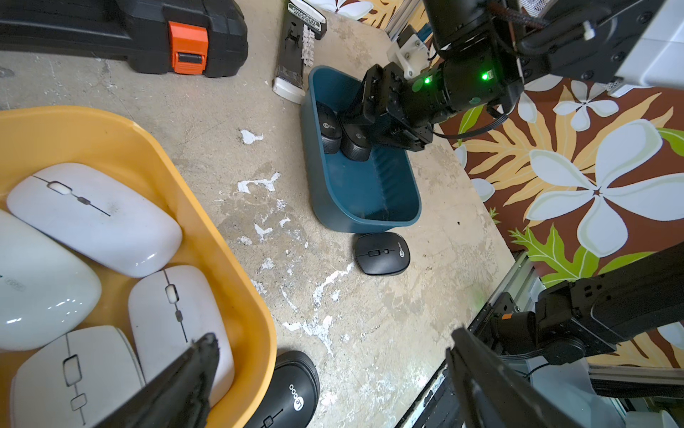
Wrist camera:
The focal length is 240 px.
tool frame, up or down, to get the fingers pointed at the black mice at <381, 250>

Down

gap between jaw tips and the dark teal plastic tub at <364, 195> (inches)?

~12.3 inches

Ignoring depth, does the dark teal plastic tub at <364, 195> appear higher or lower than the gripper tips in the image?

Higher

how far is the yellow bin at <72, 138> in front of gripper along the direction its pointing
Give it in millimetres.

~128 millimetres

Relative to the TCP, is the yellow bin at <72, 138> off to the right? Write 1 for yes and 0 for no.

0

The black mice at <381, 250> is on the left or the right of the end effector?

Right

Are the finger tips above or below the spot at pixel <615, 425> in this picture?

Above

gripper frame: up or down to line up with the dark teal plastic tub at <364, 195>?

Down

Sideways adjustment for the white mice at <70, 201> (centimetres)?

20.4 centimetres to the left

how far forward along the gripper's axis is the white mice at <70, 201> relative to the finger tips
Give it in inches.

~4.0 inches

